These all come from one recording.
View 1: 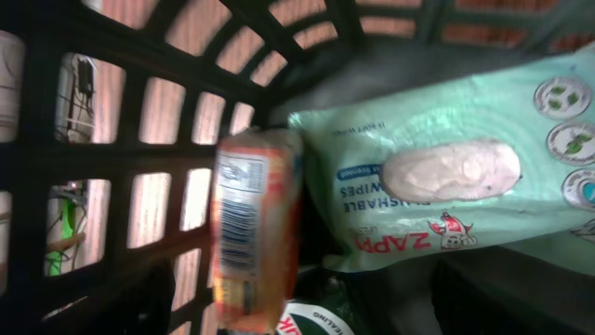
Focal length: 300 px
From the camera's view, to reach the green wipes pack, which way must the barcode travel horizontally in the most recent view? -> right
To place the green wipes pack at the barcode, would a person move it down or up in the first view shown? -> down
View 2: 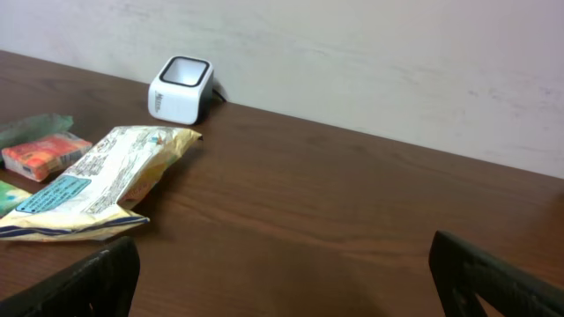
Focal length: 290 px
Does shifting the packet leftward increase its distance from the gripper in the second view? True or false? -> true
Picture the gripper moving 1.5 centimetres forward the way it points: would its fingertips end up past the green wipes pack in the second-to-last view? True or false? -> false
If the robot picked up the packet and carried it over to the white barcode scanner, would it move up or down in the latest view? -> up
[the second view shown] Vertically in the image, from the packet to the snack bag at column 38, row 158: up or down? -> up
